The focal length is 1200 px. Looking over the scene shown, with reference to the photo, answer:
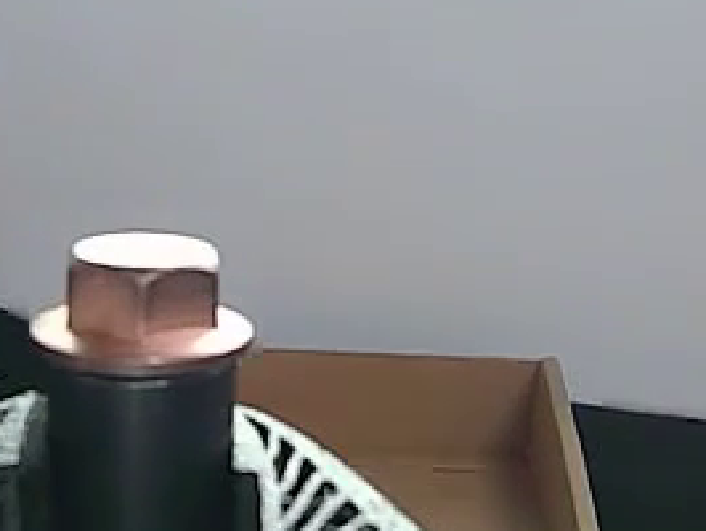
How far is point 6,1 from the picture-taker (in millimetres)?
485

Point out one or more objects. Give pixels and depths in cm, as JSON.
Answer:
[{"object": "black sleeve", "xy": [134, 508], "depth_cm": 12.0}, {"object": "copper bolt", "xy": [144, 290], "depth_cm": 11.9}]

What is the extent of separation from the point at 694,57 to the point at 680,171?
4.1 centimetres

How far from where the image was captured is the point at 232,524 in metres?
0.127

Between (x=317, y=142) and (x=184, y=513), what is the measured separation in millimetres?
367

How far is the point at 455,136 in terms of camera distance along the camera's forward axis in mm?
470

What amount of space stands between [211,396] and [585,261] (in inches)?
14.58

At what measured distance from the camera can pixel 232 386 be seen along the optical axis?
0.125 metres

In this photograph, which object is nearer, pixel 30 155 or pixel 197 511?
pixel 197 511

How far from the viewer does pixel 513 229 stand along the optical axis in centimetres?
47.8

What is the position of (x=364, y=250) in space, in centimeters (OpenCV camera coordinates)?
(0.5, -0.6, 49.4)

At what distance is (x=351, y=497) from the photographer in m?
0.117

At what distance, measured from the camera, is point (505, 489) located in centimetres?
44.4

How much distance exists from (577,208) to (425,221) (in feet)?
0.185

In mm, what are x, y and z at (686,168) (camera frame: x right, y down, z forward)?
(117, -35, 456)

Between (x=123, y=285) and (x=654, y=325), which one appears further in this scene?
(x=654, y=325)

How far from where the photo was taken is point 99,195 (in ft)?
1.673
